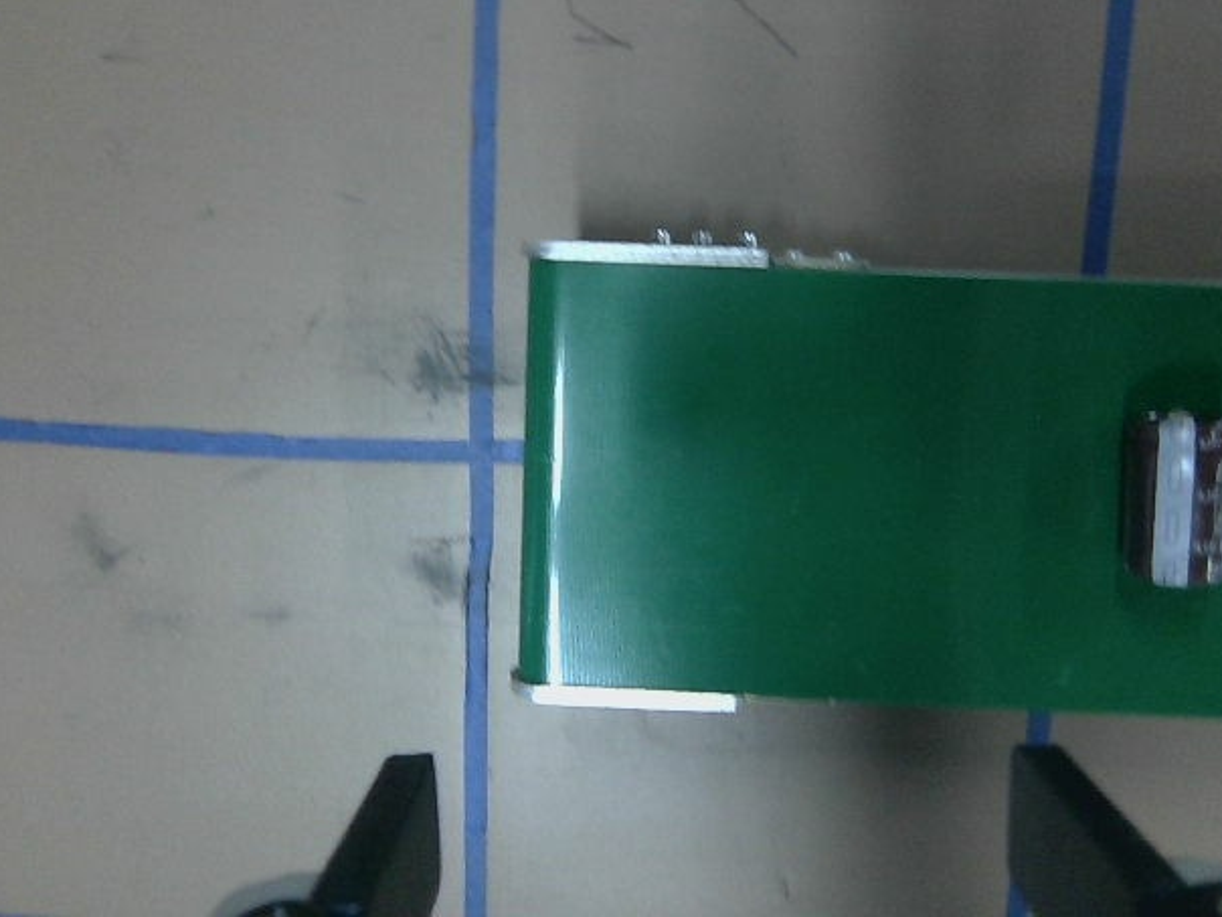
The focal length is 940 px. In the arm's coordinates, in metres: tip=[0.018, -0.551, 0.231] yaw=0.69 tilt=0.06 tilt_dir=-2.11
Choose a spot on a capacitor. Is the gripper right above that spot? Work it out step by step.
Capacitor: at (1178, 466)
Spot straight below the gripper: (706, 555)
Error right in the picture: about 0.142 m
Error up in the picture: about 0.031 m
Picture right, in the arm's axes = (cos(yaw), sin(yaw)) = (cos(0.69), sin(0.69)) = (0.771, 0.637)
Picture up, in the arm's axes = (-sin(yaw), cos(yaw)) = (-0.637, 0.771)
Move = error right * picture right + error up * picture up = 0.142 * (0.771, 0.637) + 0.031 * (-0.637, 0.771) = (0.090, 0.114) m
Goal = tip + move = (0.018, -0.551) + (0.090, 0.114) = (0.108, -0.437) m
Length of the move = sqrt(0.090^2 + 0.114^2) = 0.145 m
Lined up (within 0.02 m)? 0.145 >= 0.02, so no
